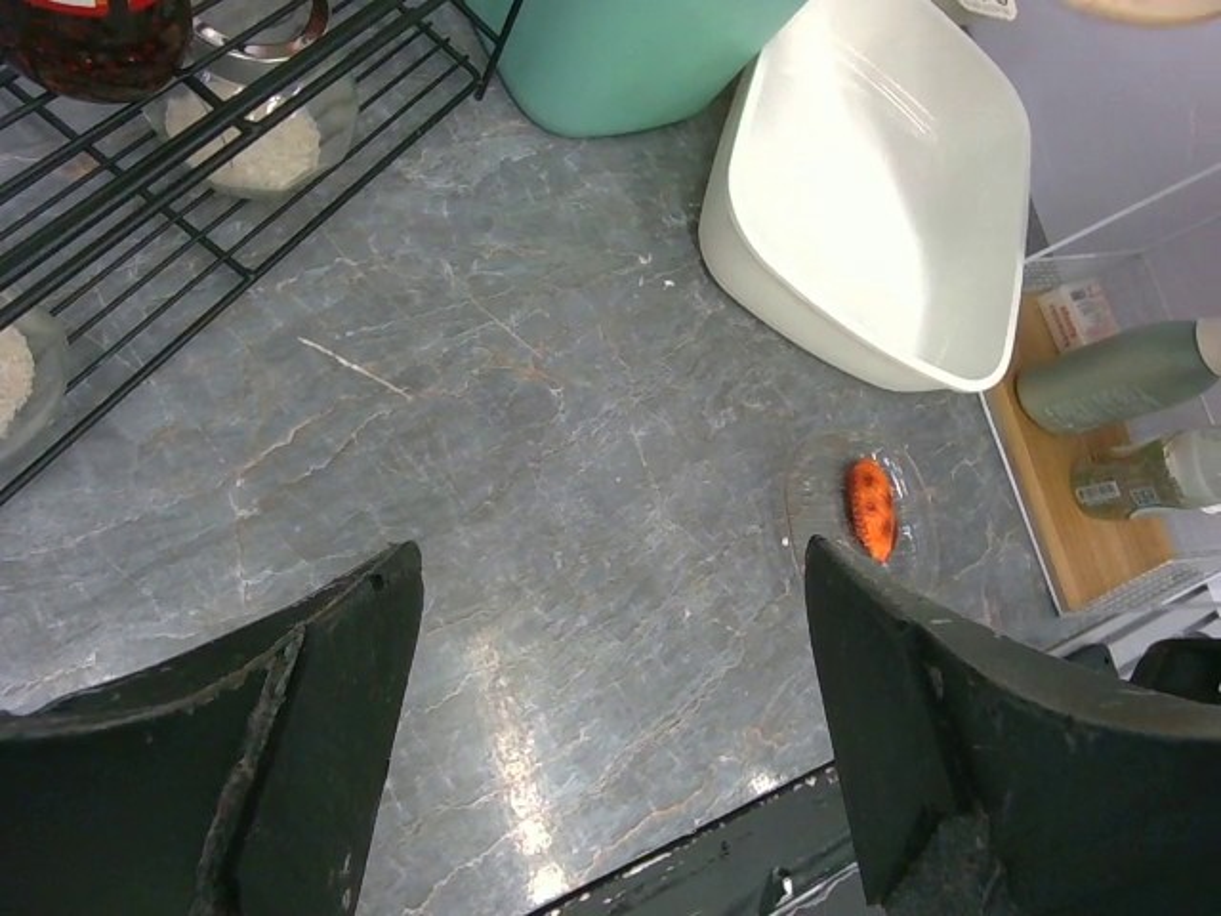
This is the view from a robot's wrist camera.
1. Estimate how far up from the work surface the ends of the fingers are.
28.7 centimetres.
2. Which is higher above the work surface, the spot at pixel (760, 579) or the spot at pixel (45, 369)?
The spot at pixel (45, 369).
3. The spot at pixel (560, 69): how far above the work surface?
6.2 centimetres.
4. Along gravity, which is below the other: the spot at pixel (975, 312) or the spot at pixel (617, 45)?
The spot at pixel (975, 312).
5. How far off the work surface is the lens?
42.2 centimetres.
